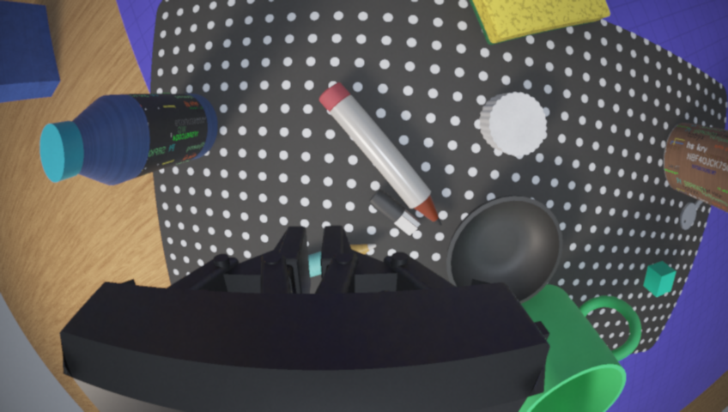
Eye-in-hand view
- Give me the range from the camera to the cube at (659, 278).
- 20.1 cm
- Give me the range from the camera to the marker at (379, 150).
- 19.9 cm
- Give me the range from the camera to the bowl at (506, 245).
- 22.5 cm
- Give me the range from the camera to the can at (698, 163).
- 14.3 cm
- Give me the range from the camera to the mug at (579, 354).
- 15.3 cm
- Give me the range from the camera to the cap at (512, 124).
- 18.0 cm
